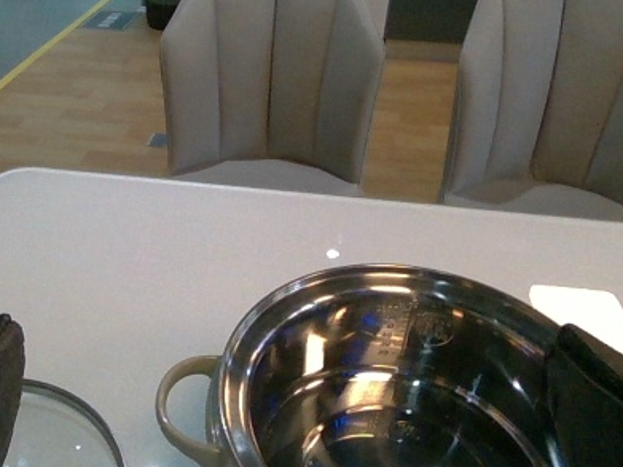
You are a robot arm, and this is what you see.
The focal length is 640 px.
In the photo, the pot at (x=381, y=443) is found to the right of the gripper.
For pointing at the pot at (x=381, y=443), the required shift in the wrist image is down.
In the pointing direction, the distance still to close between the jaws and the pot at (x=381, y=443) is 225 millimeters.
